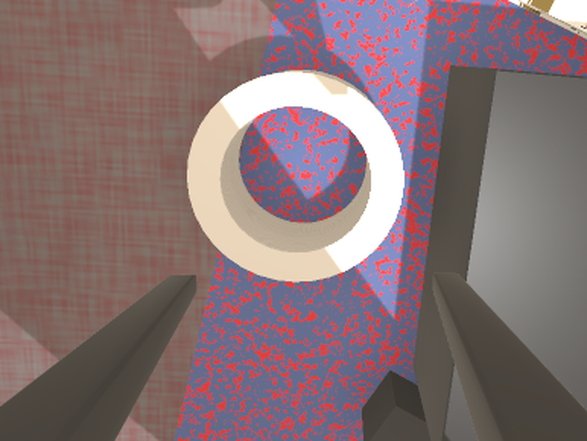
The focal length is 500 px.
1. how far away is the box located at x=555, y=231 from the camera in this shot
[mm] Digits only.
209
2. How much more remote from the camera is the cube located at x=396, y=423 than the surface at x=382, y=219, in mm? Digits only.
53
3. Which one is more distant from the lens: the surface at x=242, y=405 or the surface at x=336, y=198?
surface at x=242, y=405
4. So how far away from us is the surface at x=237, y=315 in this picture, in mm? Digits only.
333
